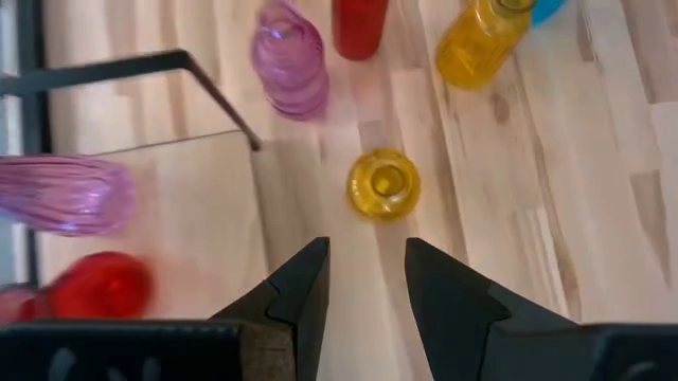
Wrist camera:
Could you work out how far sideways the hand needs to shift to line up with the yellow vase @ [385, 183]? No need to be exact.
right by 0.02 m

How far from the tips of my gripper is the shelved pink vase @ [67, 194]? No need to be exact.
0.25 m

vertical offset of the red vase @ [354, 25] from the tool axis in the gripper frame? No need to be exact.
up by 0.09 m

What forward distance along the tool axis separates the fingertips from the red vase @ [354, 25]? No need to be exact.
0.24 m

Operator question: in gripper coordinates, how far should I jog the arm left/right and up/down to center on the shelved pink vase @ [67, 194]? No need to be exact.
left by 0.21 m, then down by 0.03 m

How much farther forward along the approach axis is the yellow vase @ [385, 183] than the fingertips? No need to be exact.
0.15 m

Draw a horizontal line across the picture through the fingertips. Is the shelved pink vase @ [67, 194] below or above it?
above

